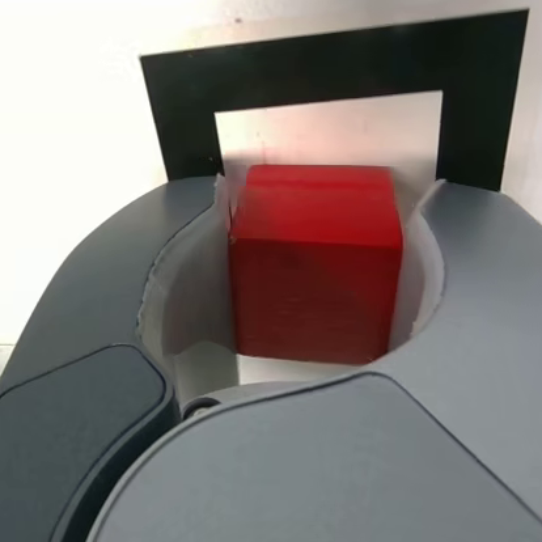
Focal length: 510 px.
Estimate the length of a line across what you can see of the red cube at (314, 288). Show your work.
True span ~ 5.4 cm
Endpoints: (313, 360), (316, 166)
Apparent span = sqrt((316 - 313)**2 + (360 - 166)**2) = 194 px
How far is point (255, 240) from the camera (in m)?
0.120
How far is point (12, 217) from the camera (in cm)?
17.5
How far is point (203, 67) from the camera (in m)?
0.138
